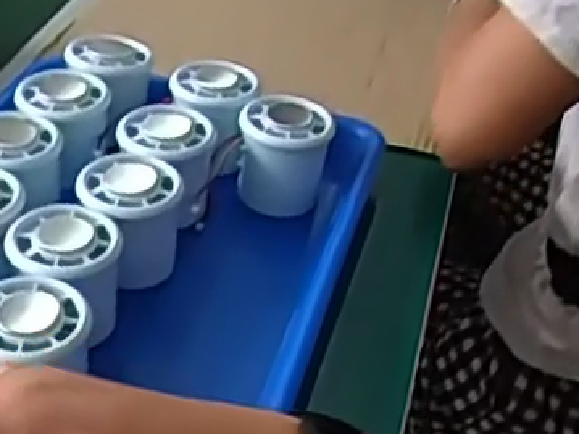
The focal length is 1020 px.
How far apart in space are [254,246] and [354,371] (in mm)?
135

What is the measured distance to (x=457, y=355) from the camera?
2.887 ft

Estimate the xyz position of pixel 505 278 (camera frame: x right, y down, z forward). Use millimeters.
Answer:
(189, 54, 902)

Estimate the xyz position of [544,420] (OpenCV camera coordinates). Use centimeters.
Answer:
(20.9, 16.7, 83.8)

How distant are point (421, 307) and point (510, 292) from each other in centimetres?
16.7

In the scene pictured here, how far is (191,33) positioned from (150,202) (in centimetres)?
52.4

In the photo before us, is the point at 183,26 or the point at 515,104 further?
the point at 183,26

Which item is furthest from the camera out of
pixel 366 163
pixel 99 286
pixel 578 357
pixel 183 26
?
pixel 183 26

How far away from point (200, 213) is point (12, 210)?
5.01 inches

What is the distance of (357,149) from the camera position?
695 mm

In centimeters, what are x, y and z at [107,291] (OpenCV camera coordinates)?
(-9.6, 3.9, 53.1)

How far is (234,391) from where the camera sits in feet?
1.901

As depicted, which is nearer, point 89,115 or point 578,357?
point 89,115

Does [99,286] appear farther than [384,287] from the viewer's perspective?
No

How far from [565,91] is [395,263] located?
0.548 feet

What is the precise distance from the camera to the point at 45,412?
0.326 metres

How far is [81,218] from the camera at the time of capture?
517 mm

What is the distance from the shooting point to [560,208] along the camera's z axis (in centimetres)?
79.5

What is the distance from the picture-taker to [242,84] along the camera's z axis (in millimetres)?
660

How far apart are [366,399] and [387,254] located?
10.5 centimetres

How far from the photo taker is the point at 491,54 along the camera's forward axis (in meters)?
0.622

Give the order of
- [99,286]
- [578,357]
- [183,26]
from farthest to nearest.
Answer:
[183,26]
[578,357]
[99,286]

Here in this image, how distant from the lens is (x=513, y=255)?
928mm
